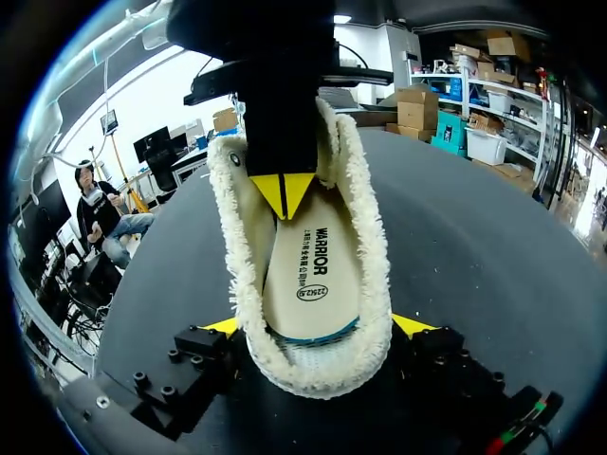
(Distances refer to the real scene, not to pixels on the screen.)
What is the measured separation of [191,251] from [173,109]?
344.2 centimetres

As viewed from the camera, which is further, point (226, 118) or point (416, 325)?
point (226, 118)

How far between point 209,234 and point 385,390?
0.224 m

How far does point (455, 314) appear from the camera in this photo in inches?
4.04

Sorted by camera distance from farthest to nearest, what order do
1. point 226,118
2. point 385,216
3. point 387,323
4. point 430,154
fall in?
point 226,118, point 430,154, point 385,216, point 387,323

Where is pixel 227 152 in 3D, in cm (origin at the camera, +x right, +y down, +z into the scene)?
(-5.3, -5.3, 10.2)

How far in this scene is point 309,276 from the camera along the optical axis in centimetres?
10.6

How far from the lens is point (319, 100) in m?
0.096

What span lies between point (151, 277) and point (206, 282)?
87 millimetres

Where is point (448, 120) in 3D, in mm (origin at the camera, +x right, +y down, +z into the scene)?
(992, -908, 1056)

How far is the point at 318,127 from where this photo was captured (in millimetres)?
107

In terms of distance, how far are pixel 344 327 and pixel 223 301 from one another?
10.0 cm

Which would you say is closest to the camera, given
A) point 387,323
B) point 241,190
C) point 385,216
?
point 387,323

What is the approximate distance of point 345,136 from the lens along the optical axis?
97mm

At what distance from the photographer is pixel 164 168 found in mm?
1862

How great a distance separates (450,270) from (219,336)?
0.523 ft

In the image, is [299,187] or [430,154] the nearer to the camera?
[299,187]

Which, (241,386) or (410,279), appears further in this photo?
(410,279)

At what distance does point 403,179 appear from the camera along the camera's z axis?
0.874ft

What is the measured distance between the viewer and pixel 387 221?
189mm

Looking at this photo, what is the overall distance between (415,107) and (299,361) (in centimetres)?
204.6

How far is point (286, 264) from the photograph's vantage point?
11.6 cm

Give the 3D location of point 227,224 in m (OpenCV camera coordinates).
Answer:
(-0.043, -0.008, 0.089)
